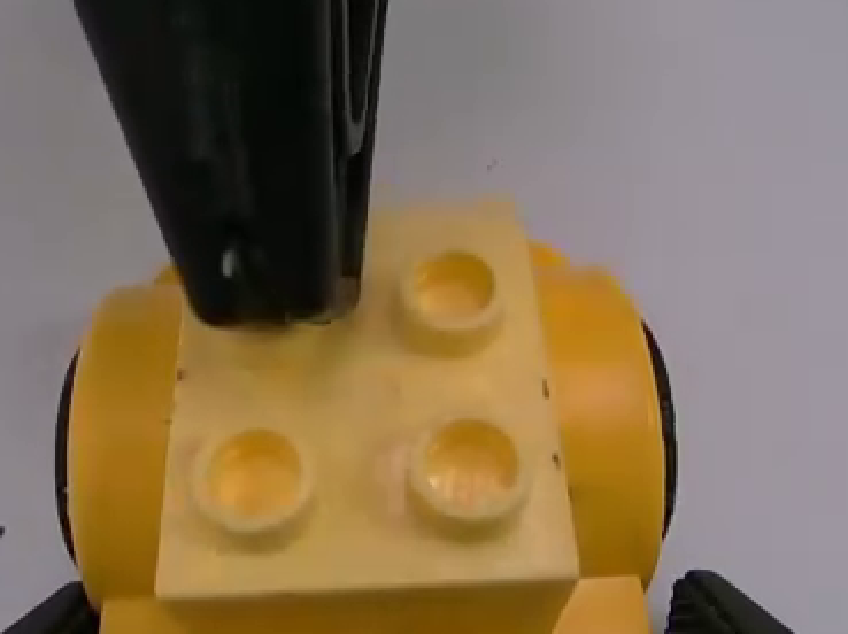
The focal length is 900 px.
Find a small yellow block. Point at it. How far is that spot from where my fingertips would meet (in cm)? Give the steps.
Where the fingertips would meet: at (392, 628), depth ≈ 9.5 cm
Small yellow block: at (371, 453), depth ≈ 7.0 cm
Ahead = object depth − fingertip depth = 7.0 − 9.5 = -2.5 cm
Right of the fingertips ≈ -0.2 cm
Down from the fingertips ≈ -2.3 cm
Total distance = √(ahead² + right² + down²) = √((-2.5)² + (-0.2)² + (-2.3)²) = 3.4 cm
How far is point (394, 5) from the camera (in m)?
0.162
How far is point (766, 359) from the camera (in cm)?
12.2
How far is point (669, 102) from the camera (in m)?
0.149
